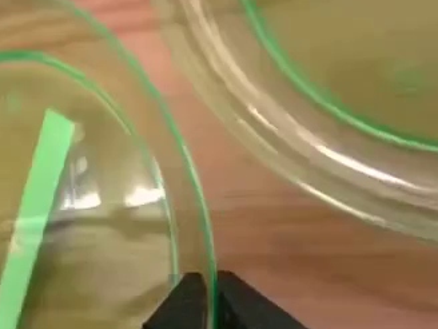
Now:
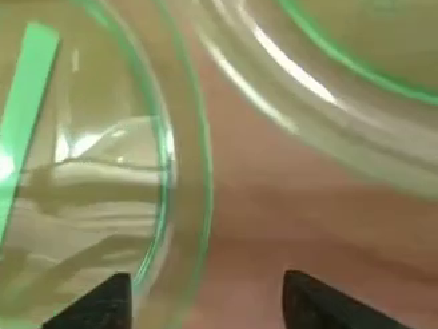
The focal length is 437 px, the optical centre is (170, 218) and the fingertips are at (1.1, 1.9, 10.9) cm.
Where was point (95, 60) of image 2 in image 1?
[103, 132]
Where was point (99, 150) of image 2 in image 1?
[110, 212]
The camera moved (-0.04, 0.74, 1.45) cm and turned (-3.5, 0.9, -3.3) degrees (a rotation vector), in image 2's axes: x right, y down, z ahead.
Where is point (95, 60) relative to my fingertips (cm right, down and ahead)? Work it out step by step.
In image 1: (103, 132)
Lens distortion: small
Without the rotation = (103, 132) rotated by (3.5, -0.9, 3.3) degrees = (101, 100)
Shift in y = 100 − 60 = 40 px
Pixels from centre = 100 − 218 = -118 px
Depth = (focal length × move down − pixels from centre × move ahead) ÷ shift = (437 × 0.74 − (-118) × 1.45) ÷ 40 = (323.38 − (-171.1)) ÷ 40 = 494.48 ÷ 40 = 12.4 cm
Right of the camera = (x − centre x) × depth ÷ focal length = (95 − 170) × 12.4 ÷ 437 = -2.1 cm
Down from the camera = (y − centre y) × depth ÷ focal length = (60 − 218) × 12.4 ÷ 437 = -4.5 cm
From the fingertips = (right, down, depth) − fingertips = (-2.1, -4.5, 12.4) − (1.1, 1.9, 10.9) = (-3.2, -6.4, 1.5) cm
Would the fingertips close on that exact spot? no
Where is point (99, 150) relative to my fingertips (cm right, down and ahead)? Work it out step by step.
In image 1: (110, 212)
Lens distortion: small
Without the rotation = (110, 212) rotated by (3.5, -0.9, 3.3) degrees = (104, 182)
Shift in y = 182 − 150 = 32 px
Pixels from centre = 182 − 218 = -36 px
Depth = (focal length × move down − pixels from centre × move ahead) ÷ shift = (437 × 0.74 − (-36) × 1.45) ÷ 32 = (323.38 − (-52.2)) ÷ 32 = 375.58 ÷ 32 = 11.7 cm
Right of the camera = (x − centre x) × depth ÷ focal length = (99 − 170) × 11.7 ÷ 437 = -1.9 cm
Down from the camera = (y − centre y) × depth ÷ focal length = (150 − 218) × 11.7 ÷ 437 = -1.8 cm
From the fingertips = (right, down, depth) − fingertips = (-1.9, -1.8, 11.7) − (1.1, 1.9, 10.9) = (-3.0, -3.7, 0.8) cm
Would the fingertips close on that exact spot? no
